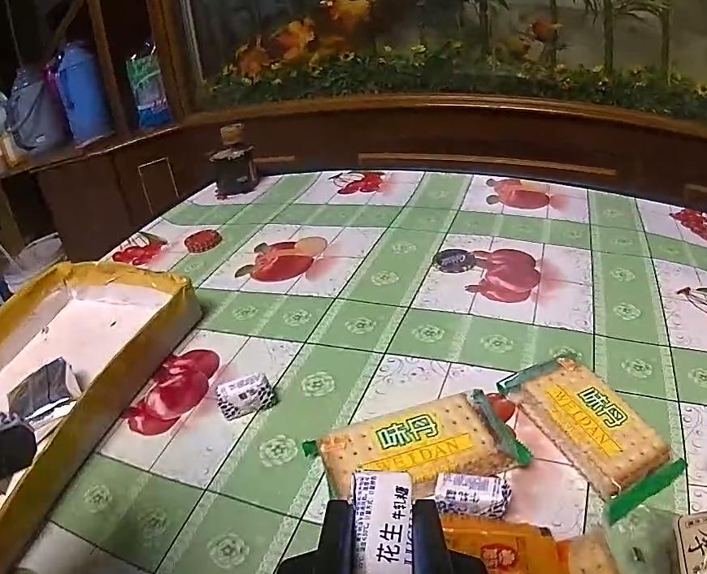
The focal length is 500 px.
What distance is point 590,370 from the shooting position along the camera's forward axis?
276mm

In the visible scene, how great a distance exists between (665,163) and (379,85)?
0.765 m

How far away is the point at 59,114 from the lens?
5.103 feet

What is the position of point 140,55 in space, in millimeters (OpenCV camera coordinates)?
(-671, -771, 1384)

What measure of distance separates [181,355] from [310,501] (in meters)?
0.179

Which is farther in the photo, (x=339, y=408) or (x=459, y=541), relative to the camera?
(x=339, y=408)

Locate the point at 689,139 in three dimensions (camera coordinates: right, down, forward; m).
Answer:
(0.814, -0.414, 1.008)

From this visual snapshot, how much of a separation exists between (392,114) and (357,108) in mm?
92

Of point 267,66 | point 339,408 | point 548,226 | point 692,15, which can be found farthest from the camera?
point 267,66

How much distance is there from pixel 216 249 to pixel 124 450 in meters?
0.276

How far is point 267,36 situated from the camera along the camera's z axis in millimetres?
1308

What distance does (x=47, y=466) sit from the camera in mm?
252

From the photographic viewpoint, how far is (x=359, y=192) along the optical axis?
0.611 metres

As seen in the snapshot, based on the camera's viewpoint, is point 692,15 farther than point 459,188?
Yes

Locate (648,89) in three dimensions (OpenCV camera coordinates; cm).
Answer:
(72.6, -54.5, 105.1)

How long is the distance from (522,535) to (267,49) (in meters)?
1.430

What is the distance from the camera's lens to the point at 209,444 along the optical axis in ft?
0.946

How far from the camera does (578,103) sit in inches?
43.46

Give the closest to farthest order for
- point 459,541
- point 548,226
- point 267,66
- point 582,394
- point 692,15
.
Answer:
1. point 459,541
2. point 582,394
3. point 548,226
4. point 692,15
5. point 267,66

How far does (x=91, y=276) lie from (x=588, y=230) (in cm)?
49.8

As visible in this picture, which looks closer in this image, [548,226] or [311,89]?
[548,226]

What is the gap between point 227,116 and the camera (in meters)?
1.392

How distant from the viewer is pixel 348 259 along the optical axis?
0.467m
